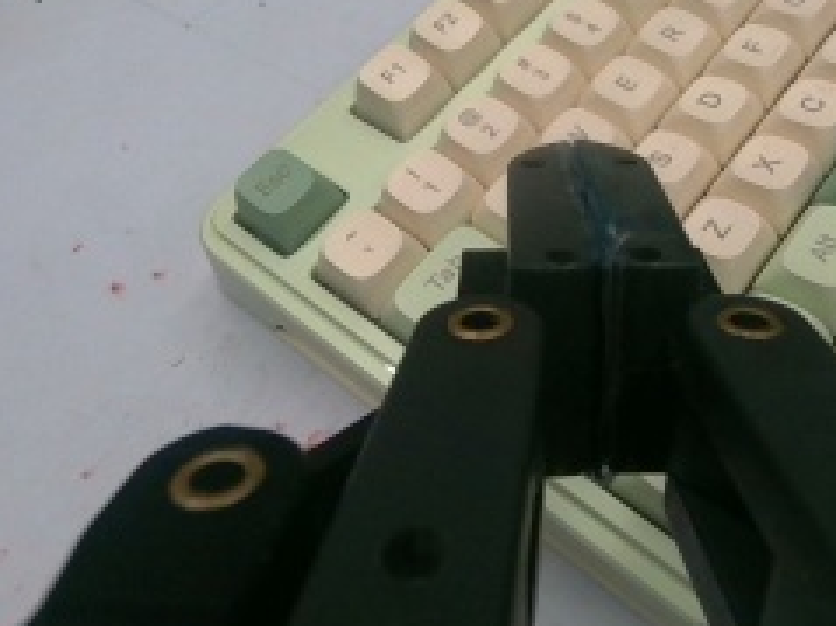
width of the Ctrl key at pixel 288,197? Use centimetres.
Roughly 2 cm

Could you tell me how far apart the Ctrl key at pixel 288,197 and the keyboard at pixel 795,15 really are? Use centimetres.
Roughly 12 cm

